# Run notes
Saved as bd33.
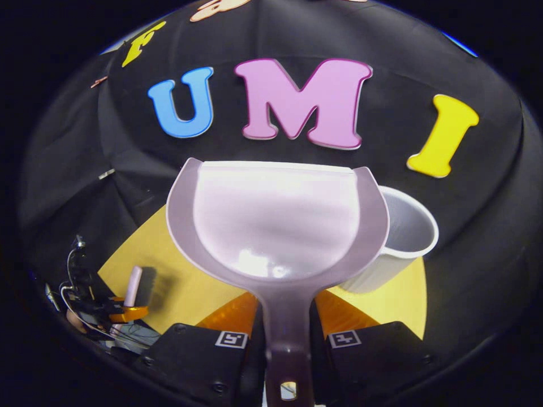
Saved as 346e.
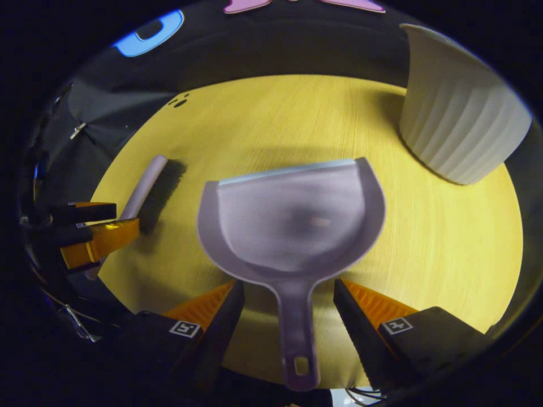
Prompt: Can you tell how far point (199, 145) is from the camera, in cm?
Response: about 28.5 cm

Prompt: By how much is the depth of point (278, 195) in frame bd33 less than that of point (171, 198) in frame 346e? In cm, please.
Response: 7.0 cm

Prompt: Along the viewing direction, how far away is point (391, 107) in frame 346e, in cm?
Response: about 23.7 cm

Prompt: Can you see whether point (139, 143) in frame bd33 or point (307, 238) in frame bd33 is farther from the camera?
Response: point (139, 143) in frame bd33

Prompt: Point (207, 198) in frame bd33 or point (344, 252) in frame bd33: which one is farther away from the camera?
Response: point (207, 198) in frame bd33

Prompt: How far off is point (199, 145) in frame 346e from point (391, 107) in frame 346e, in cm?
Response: about 36.3 cm

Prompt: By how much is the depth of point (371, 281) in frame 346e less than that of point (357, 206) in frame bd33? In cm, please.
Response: 3.0 cm

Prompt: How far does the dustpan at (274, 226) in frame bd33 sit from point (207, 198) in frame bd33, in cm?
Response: about 7.5 cm

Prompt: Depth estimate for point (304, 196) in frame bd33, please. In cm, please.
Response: about 17.2 cm

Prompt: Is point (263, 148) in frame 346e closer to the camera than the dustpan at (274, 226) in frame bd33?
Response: nope

